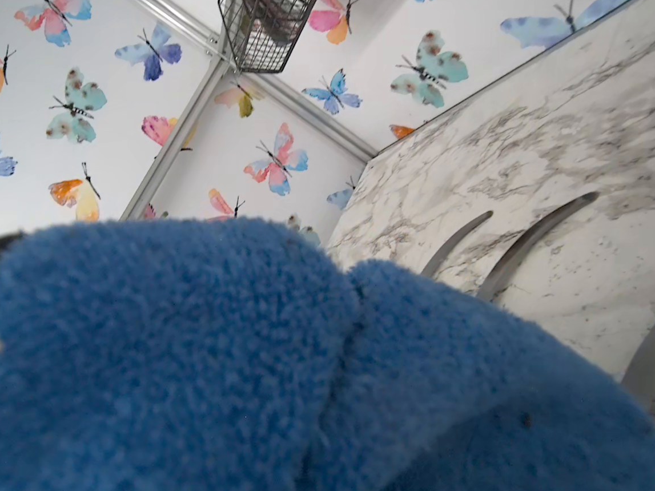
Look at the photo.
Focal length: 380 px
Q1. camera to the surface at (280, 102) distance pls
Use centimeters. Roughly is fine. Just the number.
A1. 88

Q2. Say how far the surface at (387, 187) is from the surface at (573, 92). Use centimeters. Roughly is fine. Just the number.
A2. 32

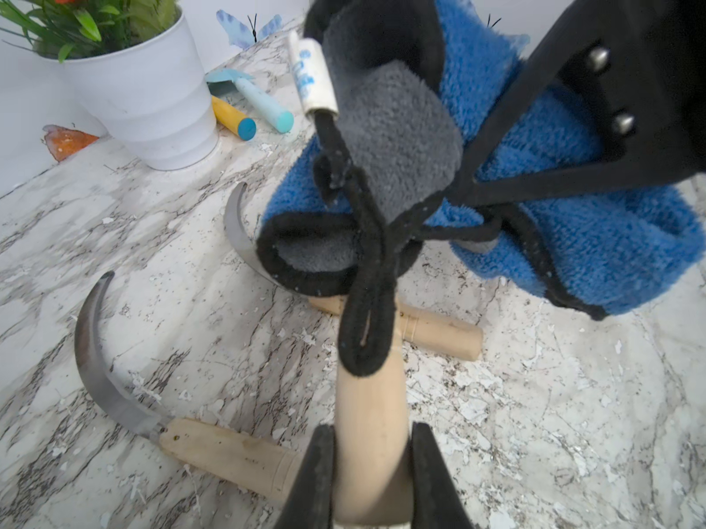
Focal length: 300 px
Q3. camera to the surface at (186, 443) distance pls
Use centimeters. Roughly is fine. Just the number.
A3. 18

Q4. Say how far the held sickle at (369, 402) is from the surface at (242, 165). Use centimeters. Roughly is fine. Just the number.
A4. 32

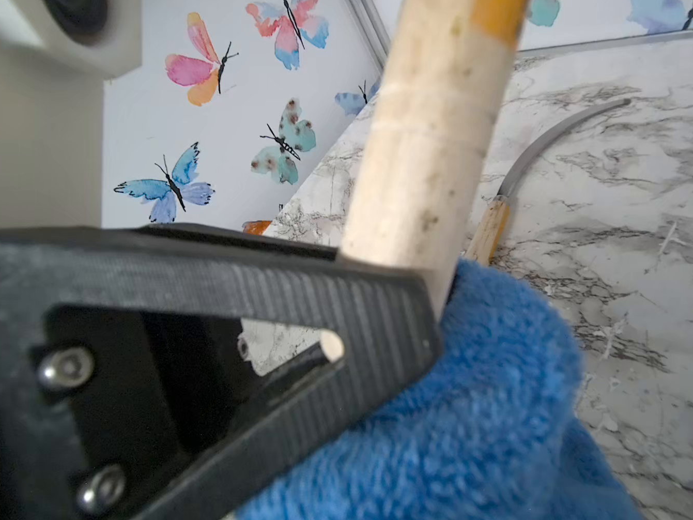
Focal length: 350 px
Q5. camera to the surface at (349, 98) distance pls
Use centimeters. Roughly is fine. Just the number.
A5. 71

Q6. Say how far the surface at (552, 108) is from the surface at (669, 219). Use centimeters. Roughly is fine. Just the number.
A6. 19

